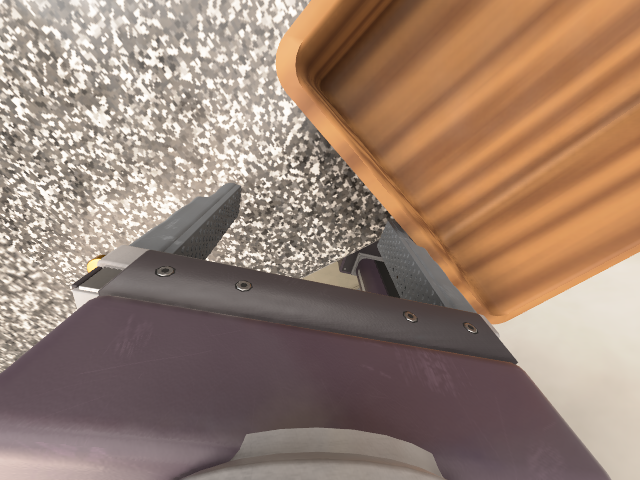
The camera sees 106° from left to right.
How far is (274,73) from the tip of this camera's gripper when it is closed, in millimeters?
146

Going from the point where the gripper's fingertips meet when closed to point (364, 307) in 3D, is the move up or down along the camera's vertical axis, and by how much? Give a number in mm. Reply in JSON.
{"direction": "down", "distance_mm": 37}

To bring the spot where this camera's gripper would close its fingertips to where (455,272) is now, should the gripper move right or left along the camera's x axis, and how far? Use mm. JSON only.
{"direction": "right", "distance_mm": 108}

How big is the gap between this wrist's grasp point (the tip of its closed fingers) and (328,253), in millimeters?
135

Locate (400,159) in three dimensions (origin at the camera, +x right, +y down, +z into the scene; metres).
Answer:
(0.084, -0.084, 0.253)

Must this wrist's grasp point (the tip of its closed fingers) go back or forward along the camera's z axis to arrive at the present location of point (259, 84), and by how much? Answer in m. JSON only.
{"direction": "forward", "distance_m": 0.041}

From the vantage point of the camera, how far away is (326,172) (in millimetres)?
266

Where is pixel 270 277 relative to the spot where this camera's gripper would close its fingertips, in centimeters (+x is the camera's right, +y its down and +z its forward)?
(-1.0, 2.8, -11.1)

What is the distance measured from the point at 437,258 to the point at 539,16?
8.75 inches

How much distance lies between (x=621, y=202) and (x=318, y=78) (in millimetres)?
265

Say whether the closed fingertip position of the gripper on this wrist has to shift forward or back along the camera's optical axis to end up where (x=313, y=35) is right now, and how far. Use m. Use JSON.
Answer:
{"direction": "back", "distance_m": 0.067}

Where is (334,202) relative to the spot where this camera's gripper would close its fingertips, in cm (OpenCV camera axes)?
(2.2, -2.7, 9.7)

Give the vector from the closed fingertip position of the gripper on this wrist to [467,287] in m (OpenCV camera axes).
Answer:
(0.122, 0.055, 0.007)

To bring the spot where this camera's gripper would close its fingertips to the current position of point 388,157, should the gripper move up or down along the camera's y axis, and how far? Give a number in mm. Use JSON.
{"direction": "up", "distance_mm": 69}

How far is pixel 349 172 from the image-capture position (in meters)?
0.27

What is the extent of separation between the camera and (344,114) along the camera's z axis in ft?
0.76

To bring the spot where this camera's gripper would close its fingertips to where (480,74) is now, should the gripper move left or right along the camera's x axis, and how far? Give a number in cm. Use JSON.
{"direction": "right", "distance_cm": 15.0}

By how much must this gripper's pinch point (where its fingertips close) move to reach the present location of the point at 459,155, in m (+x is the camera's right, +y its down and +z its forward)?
(0.150, -0.071, 0.067)

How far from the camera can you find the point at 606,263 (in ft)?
0.60

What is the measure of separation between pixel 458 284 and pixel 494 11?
22.6 centimetres
